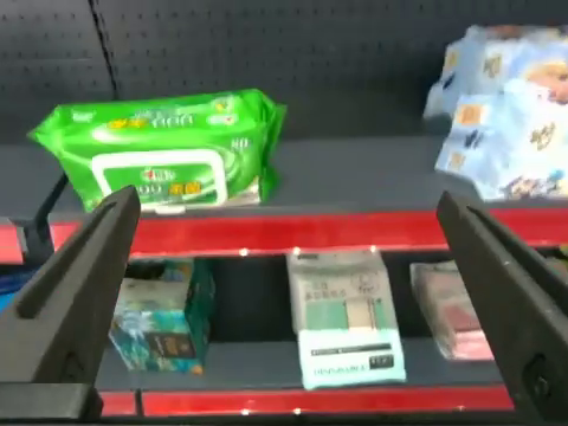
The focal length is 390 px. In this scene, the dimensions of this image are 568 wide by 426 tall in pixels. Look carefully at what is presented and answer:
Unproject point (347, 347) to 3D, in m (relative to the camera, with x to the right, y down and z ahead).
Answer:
(0.104, 0.224, 0.657)

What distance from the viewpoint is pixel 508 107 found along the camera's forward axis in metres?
0.347

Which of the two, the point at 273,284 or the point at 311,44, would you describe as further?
the point at 273,284

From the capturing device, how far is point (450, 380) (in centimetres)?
67.9

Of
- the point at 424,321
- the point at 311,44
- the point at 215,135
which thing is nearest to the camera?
the point at 215,135

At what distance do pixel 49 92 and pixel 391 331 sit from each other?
68.0 centimetres

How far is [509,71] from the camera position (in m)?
0.466

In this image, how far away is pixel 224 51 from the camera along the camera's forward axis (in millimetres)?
584

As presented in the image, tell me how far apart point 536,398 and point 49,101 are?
2.246ft

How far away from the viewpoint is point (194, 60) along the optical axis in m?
0.589

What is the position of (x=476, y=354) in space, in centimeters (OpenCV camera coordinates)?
(32.8, 24.3, 68.7)

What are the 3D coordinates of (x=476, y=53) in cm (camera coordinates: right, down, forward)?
(22.5, -18.7, 47.5)

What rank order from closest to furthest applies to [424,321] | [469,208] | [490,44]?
[469,208]
[490,44]
[424,321]

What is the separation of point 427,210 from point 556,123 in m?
0.123

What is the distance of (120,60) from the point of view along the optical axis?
582 mm

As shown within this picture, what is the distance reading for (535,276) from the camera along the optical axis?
0.317 ft

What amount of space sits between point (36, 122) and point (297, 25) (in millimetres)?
397

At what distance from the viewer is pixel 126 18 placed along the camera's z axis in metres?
0.552

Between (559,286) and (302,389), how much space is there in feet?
2.022

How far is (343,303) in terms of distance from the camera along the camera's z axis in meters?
0.685

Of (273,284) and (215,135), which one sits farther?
(273,284)

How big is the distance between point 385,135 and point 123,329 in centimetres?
46.6

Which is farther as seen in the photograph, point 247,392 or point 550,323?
point 247,392
